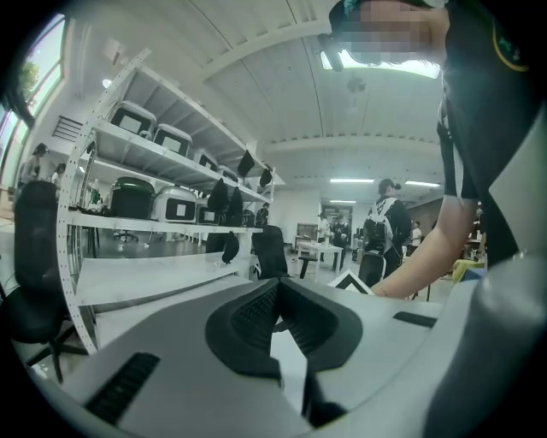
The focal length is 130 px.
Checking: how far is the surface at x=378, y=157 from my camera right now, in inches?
98.4 inches
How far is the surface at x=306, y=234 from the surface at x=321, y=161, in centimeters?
291.6 centimeters
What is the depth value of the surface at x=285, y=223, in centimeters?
530.4 centimeters
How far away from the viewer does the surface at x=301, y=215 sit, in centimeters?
512.5 centimeters
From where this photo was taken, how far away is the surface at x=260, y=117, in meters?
1.966 meters
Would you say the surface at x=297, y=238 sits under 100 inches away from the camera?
No
